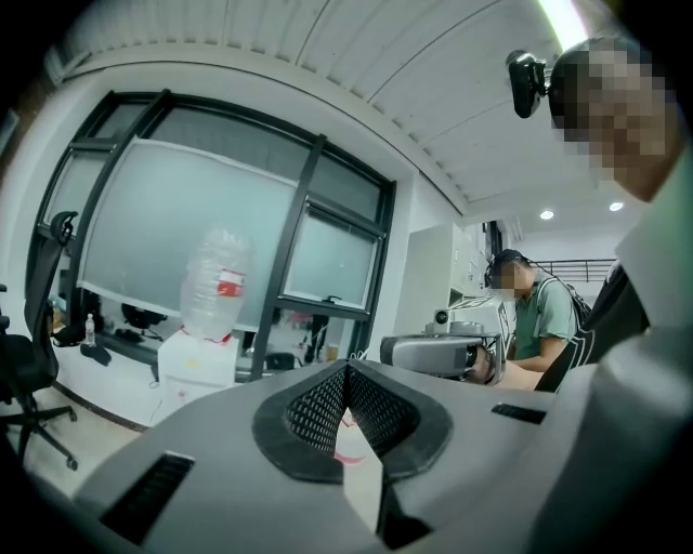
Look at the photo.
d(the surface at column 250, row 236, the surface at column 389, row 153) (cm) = 147
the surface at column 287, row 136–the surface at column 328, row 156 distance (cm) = 45
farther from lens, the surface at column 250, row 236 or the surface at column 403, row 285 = surface at column 403, row 285
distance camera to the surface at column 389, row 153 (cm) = 134
